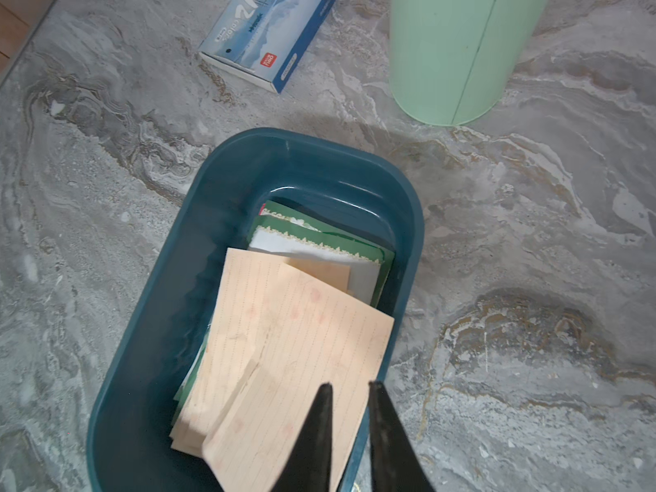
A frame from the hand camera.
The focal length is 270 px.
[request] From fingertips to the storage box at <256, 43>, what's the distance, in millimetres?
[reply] 324mm.
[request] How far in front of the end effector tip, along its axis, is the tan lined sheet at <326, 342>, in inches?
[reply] 3.0in.
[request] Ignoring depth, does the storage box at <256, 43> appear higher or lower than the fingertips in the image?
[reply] Higher.
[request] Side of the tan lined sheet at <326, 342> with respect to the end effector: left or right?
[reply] Left.
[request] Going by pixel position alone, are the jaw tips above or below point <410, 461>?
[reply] Above.
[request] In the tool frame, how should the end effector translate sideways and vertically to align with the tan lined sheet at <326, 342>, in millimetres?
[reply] Left: 20mm and down: 53mm.
